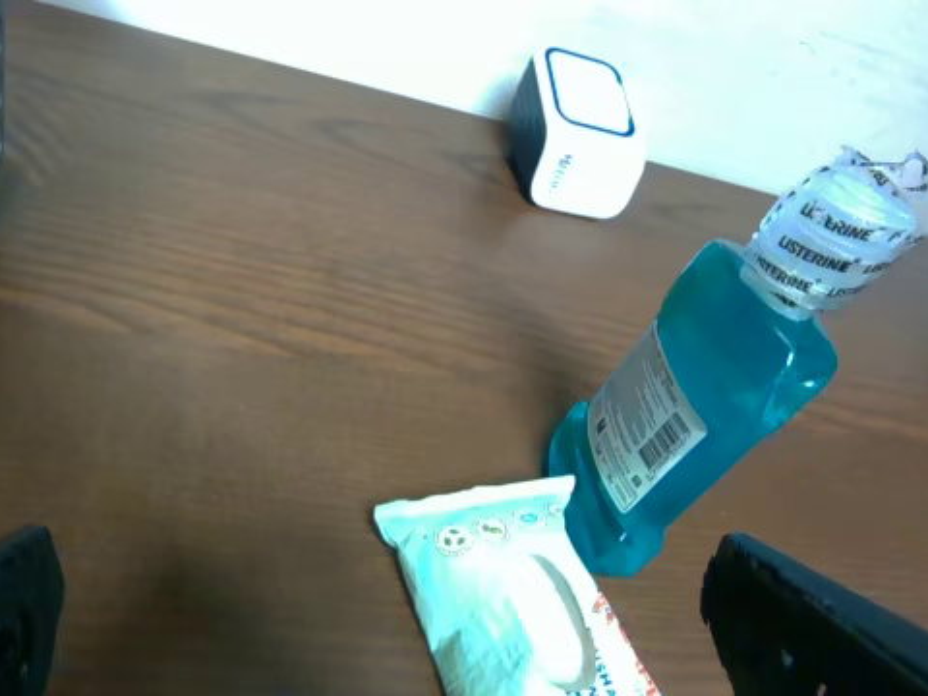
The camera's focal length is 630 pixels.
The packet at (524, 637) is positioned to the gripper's right.
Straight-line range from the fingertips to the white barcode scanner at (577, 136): 42.7 centimeters.
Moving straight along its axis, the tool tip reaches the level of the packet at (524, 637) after 7.1 centimeters.
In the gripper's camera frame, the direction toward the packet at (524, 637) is down.
